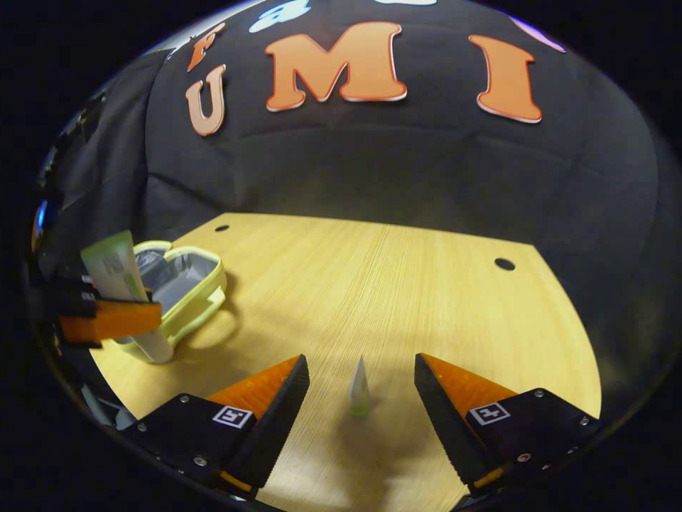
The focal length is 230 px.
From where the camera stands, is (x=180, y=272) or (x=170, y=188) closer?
(x=180, y=272)

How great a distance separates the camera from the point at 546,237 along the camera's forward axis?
0.471 metres

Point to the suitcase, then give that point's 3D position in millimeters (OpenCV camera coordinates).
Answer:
[188,281], at (-359, 63, 450)

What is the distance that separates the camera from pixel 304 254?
1.774 feet

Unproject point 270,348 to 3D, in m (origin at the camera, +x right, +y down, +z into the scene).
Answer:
(-0.108, 0.155, 0.307)

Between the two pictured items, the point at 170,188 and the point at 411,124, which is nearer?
the point at 411,124

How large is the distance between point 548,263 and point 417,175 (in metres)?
0.524

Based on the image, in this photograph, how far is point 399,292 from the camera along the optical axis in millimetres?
403

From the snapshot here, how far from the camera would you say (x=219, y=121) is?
1.815ft

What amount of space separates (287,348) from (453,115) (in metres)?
0.621

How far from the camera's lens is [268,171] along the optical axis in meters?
0.654

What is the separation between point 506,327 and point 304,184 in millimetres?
650

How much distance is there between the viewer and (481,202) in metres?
0.505

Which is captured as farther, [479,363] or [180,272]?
[180,272]

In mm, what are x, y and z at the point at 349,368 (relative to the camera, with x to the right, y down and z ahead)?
(10, 169, 272)

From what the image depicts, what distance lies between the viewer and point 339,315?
1.193 ft

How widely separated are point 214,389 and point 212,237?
1.913 feet

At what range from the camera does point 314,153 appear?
570 millimetres
